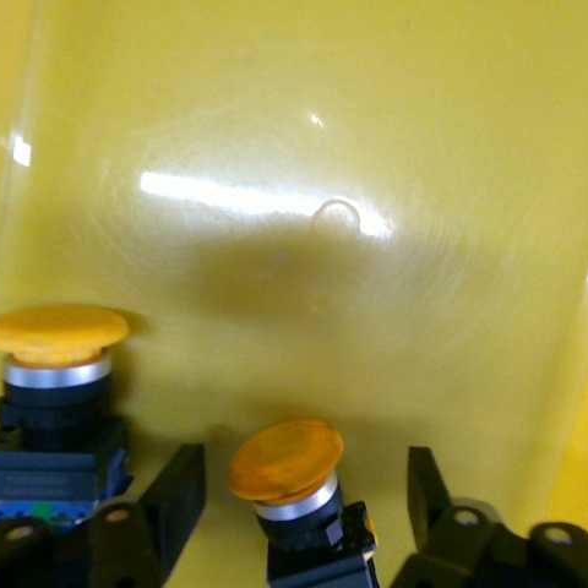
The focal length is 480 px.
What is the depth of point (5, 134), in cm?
14.7
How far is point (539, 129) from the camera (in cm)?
17.2
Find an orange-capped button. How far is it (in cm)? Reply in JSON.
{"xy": [286, 462], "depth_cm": 15.4}
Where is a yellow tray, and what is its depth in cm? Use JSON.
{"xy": [408, 223], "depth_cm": 17.2}
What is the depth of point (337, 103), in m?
0.163
